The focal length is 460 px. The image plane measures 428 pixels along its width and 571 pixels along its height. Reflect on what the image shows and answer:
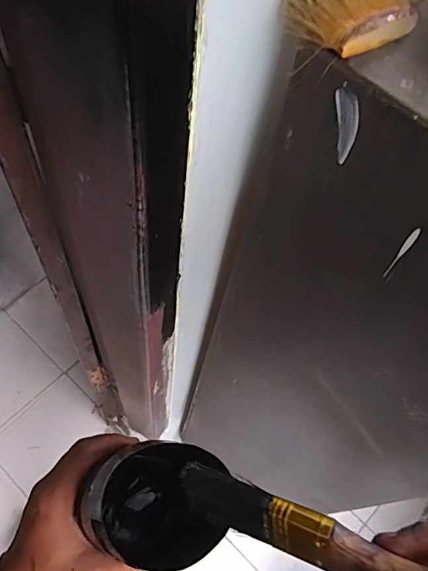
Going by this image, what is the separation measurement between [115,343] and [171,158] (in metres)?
0.37

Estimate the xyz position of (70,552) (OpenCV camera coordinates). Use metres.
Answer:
(-0.098, 0.183, 0.289)

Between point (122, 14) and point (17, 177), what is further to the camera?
point (17, 177)

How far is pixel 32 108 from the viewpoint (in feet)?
1.25

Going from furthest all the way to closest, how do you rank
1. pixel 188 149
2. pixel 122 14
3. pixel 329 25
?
1. pixel 188 149
2. pixel 329 25
3. pixel 122 14

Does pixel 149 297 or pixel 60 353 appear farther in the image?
pixel 60 353

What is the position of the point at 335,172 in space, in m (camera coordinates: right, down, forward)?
(0.088, -0.081, 0.358)

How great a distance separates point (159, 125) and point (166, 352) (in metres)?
0.39

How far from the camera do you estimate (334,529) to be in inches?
7.02

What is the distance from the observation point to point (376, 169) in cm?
33.3

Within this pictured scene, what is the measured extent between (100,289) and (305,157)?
11.08 inches

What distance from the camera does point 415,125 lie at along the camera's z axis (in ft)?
0.98

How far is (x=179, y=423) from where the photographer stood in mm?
1150

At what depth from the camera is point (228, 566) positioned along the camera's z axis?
1097 millimetres

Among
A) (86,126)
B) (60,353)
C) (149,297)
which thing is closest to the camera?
(86,126)

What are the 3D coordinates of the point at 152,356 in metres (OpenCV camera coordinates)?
(-0.083, 0.095, 0.600)

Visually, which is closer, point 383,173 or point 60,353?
point 383,173

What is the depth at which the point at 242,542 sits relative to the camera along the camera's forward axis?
1110mm

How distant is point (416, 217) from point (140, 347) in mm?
360

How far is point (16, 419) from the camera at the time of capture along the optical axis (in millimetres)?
1210

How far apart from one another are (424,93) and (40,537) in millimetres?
377

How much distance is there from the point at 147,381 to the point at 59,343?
2.380ft

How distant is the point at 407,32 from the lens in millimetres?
329
